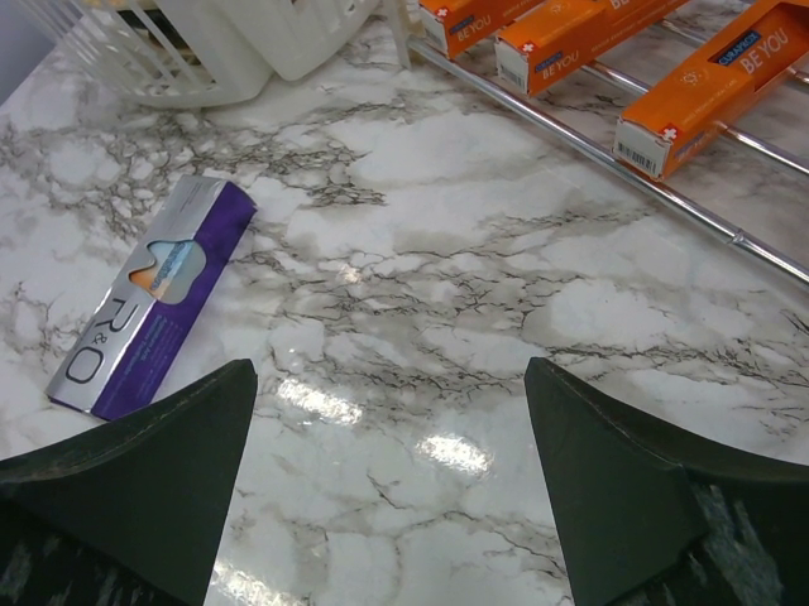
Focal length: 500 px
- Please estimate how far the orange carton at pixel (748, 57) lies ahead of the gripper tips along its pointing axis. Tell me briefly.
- 20.4 cm ahead.
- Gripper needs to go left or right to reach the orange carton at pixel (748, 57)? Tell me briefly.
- The orange carton at pixel (748, 57)? right.
